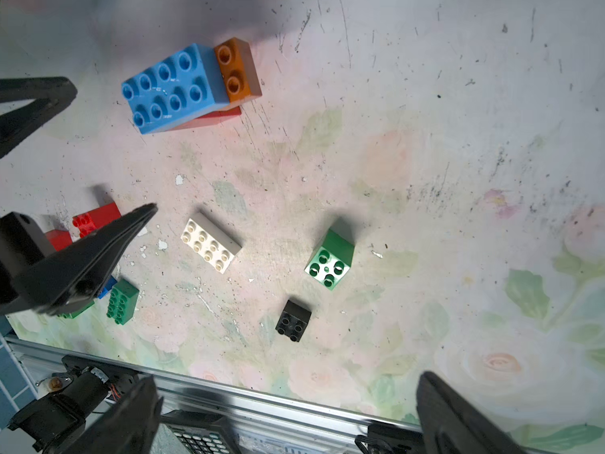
Relative to where the gripper currently aims, the brown brick located at (237,71) lies 0.029 metres left and 0.095 metres up.
Along the tool axis, the brown brick located at (237,71) sits beyond the tool tip by 0.133 metres.
